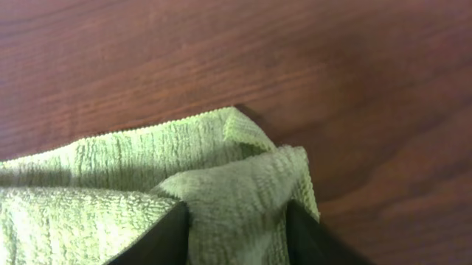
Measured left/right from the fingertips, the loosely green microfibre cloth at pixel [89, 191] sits 0.074 meters to the left.
